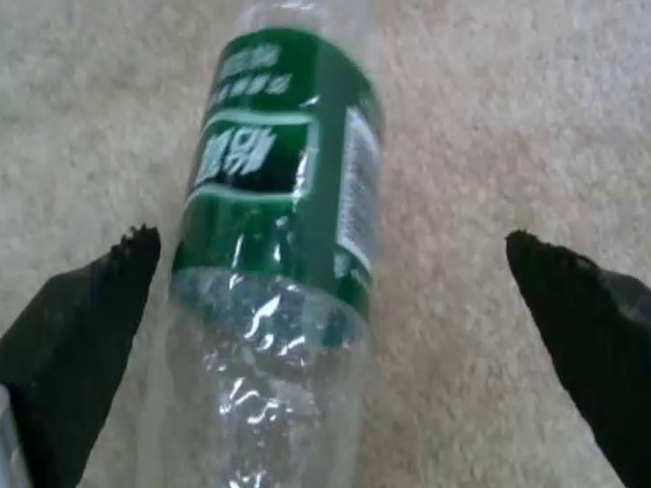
**How far is the spot at [628, 236] from where the picture was taken?**
20.7 cm

**Which is at a greater distance from the camera, the spot at [611, 202] or the spot at [501, 304]?**
the spot at [611, 202]

**Find the distance between the spot at [209, 60] and the camera.**
19.0 cm

**Tell me whether the spot at [59, 333] is closer to the camera than the spot at [127, 100].**
yes

**Work out how far the spot at [521, 350] is from the camera's viewpoint.**
17.5 cm

**Measure the straight-line distance from the spot at [209, 60] to the spot at [611, 202].**
19.6 cm

